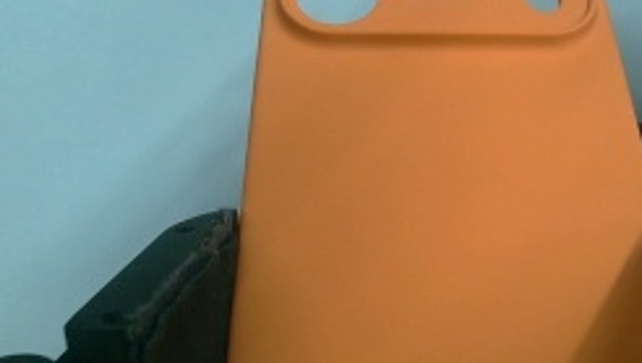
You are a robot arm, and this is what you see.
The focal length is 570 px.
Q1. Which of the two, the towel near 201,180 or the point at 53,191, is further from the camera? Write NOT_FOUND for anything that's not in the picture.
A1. NOT_FOUND

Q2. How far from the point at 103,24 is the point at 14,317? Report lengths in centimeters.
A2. 13.5 cm

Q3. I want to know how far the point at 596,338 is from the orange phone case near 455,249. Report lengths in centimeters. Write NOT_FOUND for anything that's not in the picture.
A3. 2.7 cm

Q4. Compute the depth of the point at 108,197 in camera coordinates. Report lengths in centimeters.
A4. 22.9 cm

